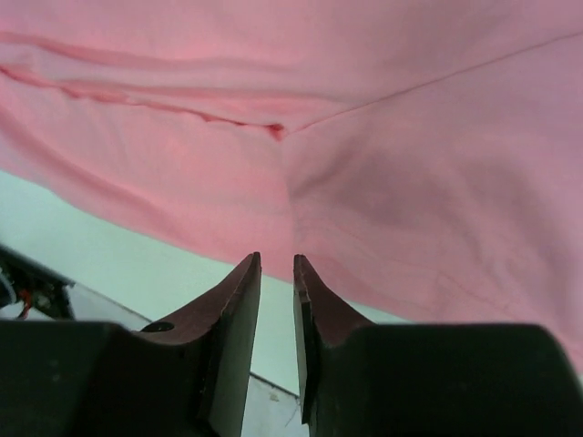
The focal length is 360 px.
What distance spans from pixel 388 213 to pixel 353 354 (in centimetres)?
17.0

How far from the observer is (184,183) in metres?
0.255

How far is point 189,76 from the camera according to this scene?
0.704ft

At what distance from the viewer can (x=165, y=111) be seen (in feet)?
0.772

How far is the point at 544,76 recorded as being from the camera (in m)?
0.141

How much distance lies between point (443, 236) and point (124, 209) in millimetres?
248

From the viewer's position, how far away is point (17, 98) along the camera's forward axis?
30.0 centimetres

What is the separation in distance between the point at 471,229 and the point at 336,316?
124 mm

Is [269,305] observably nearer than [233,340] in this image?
No

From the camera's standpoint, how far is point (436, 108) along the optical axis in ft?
0.535

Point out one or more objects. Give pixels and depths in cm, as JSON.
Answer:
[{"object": "pink cloth", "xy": [382, 136], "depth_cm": 18.0}]

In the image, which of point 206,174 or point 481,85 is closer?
point 481,85

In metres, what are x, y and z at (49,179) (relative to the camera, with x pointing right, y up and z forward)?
(-0.227, 0.041, 0.330)

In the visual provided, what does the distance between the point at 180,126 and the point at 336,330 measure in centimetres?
19.9

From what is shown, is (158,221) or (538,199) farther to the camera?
(158,221)

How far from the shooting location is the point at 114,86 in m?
0.245

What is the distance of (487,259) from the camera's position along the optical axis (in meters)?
0.182

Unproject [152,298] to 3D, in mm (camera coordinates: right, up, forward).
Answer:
(-132, -70, 336)
